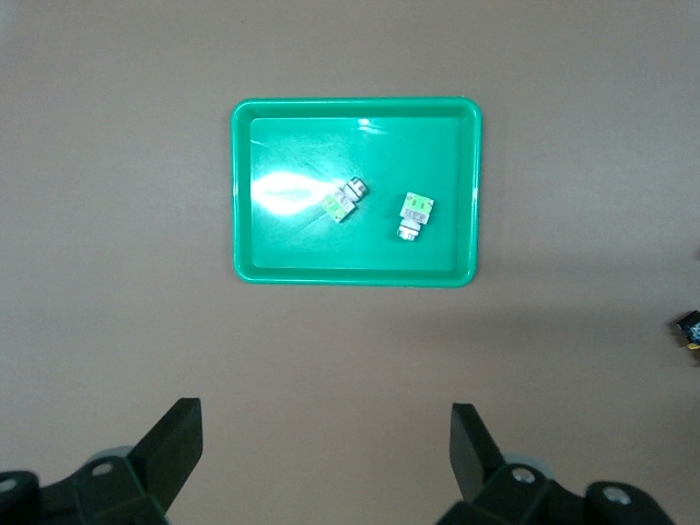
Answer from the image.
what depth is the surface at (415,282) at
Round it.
about 59 centimetres

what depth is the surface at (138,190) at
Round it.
about 62 centimetres

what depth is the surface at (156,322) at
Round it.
about 64 centimetres

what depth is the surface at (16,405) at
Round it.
about 67 centimetres

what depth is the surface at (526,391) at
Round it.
about 62 centimetres

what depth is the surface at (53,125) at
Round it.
about 61 centimetres

